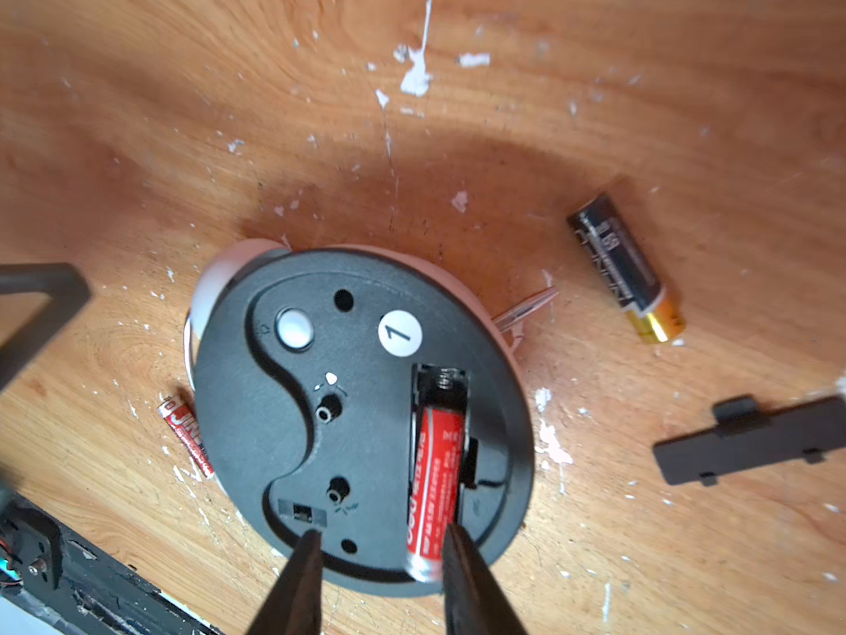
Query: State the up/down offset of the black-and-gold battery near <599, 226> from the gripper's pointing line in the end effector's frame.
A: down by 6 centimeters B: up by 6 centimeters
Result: B
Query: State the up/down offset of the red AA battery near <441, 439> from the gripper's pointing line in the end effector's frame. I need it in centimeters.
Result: Up by 1 centimeter
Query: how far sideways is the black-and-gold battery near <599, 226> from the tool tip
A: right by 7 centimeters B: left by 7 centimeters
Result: A
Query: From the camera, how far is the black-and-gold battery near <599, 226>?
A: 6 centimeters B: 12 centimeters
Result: B
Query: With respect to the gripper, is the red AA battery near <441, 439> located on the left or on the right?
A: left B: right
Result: B
